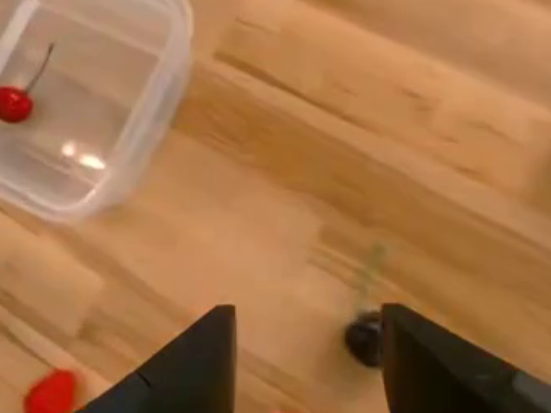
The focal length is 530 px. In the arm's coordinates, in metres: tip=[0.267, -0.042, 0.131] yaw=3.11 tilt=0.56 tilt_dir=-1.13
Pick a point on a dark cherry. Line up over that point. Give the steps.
Dark cherry: at (365, 337)
Where the gripper would land: (371, 313)
Offset right in the image ≈ -0.003 m
Offset up in the image ≈ -0.011 m
Image right, in the arm's axes = (cos(yaw), sin(yaw)) = (cos(3.11), sin(3.11)) = (-1.000, 0.032)
Image up, in the arm's axes = (-sin(yaw), cos(yaw)) = (-0.032, -1.000)
Move = offset right · image right + offset up · image up = -0.003 · (-1.000, 0.032) + (-0.011) · (-0.032, -1.000) = (0.003, 0.011) m
Target = tip + move = (0.267, -0.042) + (0.003, 0.011) = (0.270, -0.031) m
Distance to move = √(0.003² + 0.011²) = 0.011 m
Lined up before moving (within 0.02 m)? 0.011 < 0.02, so yes
